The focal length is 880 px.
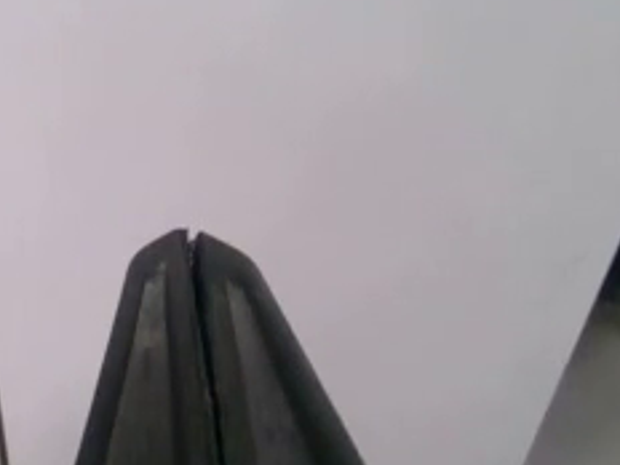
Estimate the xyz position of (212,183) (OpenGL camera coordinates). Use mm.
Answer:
(-34, 17, -298)

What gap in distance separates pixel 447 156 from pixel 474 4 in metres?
0.053

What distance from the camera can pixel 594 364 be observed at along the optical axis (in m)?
0.730

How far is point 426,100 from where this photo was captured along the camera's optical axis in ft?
0.989

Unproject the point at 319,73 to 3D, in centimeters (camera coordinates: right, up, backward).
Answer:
(0.1, 5.0, -28.5)

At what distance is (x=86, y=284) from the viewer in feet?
1.015

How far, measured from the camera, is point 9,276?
0.299 m

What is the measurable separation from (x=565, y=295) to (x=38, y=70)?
0.738ft

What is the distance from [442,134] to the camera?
1.019 ft

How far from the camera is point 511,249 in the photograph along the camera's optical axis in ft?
1.148

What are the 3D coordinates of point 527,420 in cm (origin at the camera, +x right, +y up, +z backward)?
(9.4, -8.5, -41.1)

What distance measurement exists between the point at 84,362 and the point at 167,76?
12.4cm

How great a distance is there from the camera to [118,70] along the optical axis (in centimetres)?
26.6

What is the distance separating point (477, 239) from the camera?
13.46 inches

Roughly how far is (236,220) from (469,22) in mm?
97

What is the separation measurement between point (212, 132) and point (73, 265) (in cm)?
7.1

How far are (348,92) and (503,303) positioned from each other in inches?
4.79

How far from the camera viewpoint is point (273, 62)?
0.278 meters
